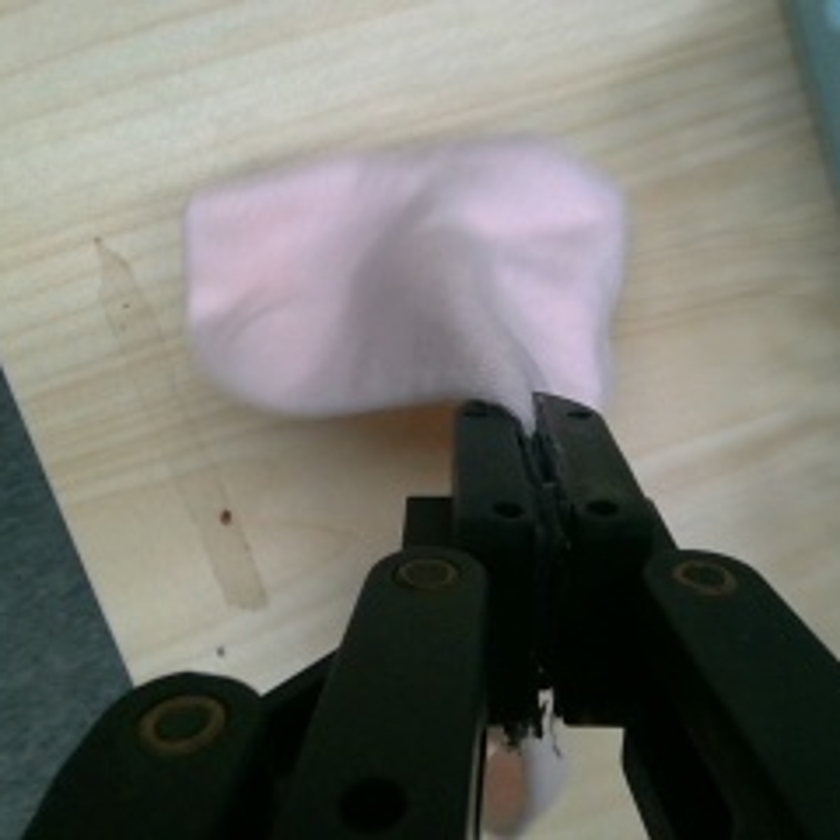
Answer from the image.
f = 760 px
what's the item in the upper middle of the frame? It looks like a small pale pink sock.
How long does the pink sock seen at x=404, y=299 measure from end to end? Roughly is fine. 94 millimetres
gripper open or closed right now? Closed, pinching fabric
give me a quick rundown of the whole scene A black gripper is pinching the edge of a pale pink sock over a light wood-grain surface. The surface has a brownish streak on the left, with dark grey material past its edge at lower left. A blue-green edge of something shows at the top right, and part of an orange and whitish item is visible at the bottom between the gripper links.
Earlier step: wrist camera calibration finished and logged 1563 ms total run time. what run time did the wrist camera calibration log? 1563 ms
